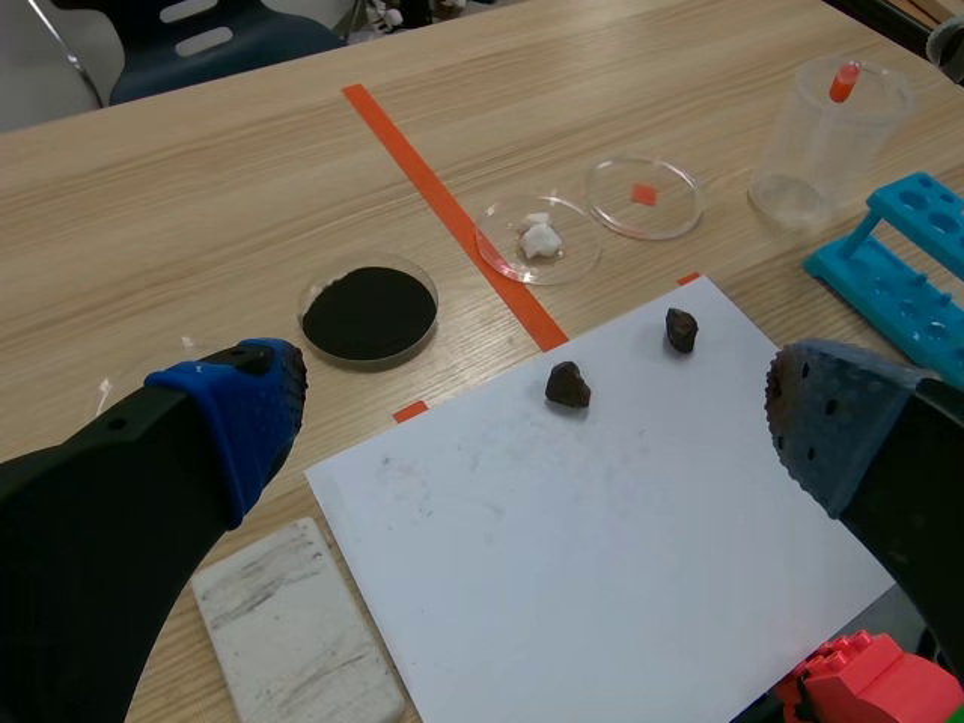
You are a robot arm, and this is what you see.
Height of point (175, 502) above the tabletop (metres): 0.223
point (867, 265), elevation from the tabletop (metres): 0.016
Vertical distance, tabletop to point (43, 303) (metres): 0.000
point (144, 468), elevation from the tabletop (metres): 0.231
